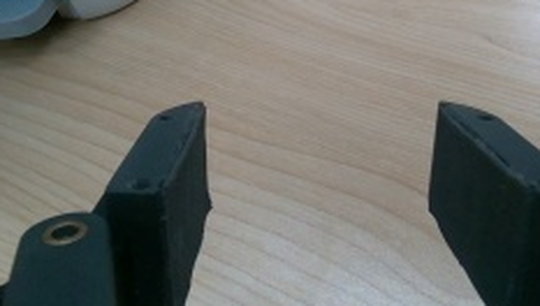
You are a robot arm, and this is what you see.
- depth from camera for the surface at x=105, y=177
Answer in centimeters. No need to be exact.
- around 23 centimeters
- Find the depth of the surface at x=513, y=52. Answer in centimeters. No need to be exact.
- around 24 centimeters
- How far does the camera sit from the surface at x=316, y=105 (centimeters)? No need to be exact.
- around 24 centimeters
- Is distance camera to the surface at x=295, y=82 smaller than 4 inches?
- no
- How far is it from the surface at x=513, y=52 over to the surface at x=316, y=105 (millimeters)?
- around 100 millimeters
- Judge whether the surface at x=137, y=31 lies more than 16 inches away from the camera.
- no
